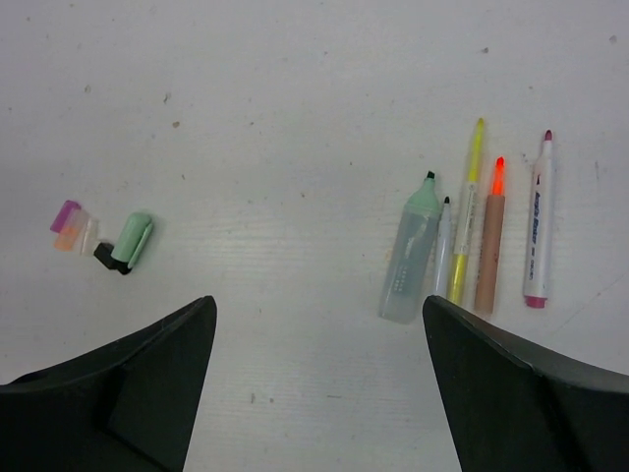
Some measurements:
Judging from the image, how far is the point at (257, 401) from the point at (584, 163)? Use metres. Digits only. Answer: 0.277
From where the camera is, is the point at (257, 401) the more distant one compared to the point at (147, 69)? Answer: No.
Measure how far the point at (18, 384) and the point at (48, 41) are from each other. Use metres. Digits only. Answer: 0.434
